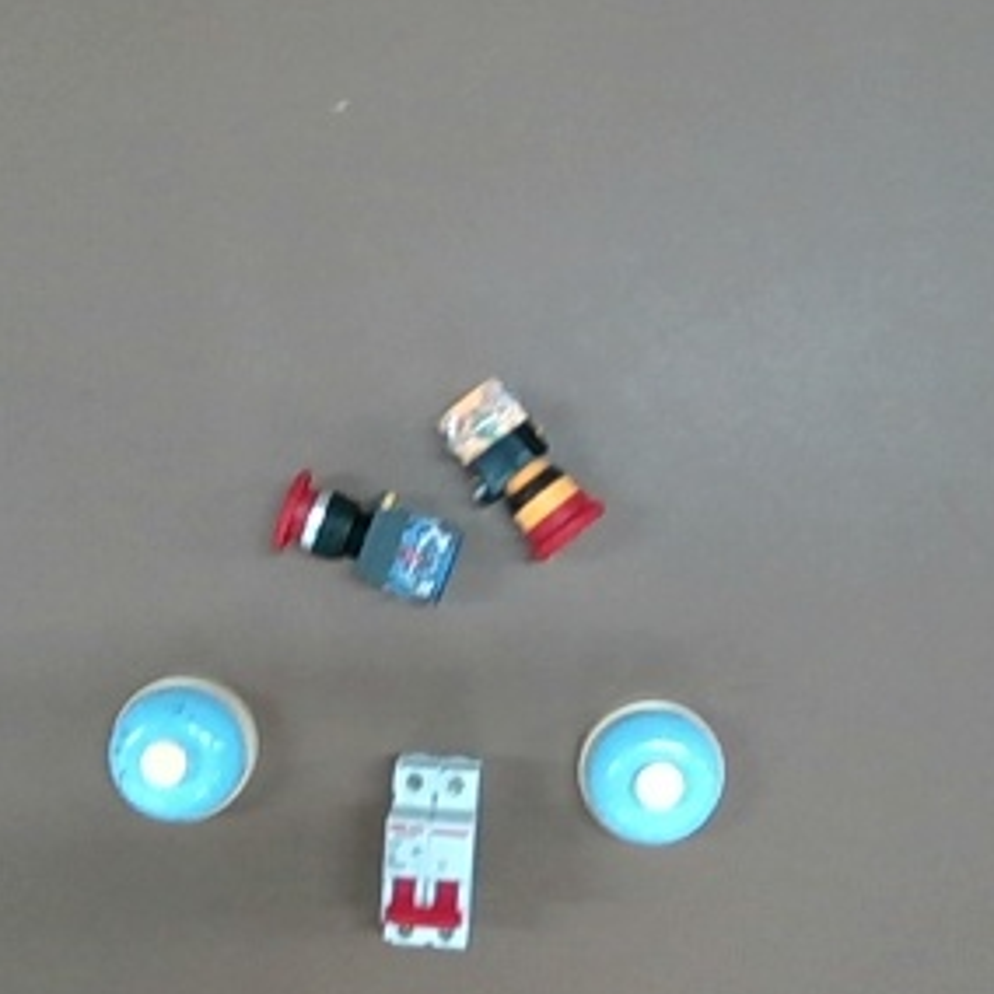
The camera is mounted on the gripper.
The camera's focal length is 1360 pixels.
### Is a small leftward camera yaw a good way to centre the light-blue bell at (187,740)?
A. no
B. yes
B

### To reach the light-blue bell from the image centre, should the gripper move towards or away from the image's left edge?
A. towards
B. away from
A

